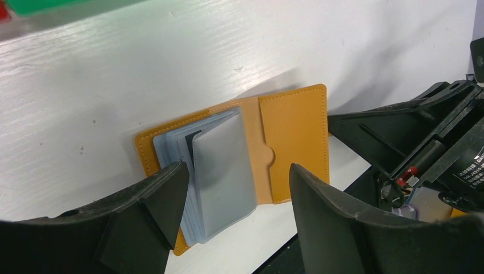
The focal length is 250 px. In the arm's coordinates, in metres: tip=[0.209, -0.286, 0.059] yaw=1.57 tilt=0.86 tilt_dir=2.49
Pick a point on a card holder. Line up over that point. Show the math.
Card holder: at (285, 115)
Where the gripper would land: (214, 155)
Error right in the image: about 0.065 m
Error up in the image: about 0.022 m
Image right, in the arm's axes = (cos(yaw), sin(yaw)) = (cos(1.57), sin(1.57)) = (0.001, 1.000)
Image up, in the arm's axes = (-sin(yaw), cos(yaw)) = (-1.000, 0.001)
Move = error right * image right + error up * image up = 0.065 * (0.001, 1.000) + 0.022 * (-1.000, 0.001) = (-0.022, 0.065) m
Goal = tip + move = (0.209, -0.286) + (-0.022, 0.065) = (0.187, -0.221) m
Distance to move = sqrt((-0.022)^2 + 0.065^2) = 0.069 m
Already lined up (within 0.02 m)? 0.069 >= 0.02, so no
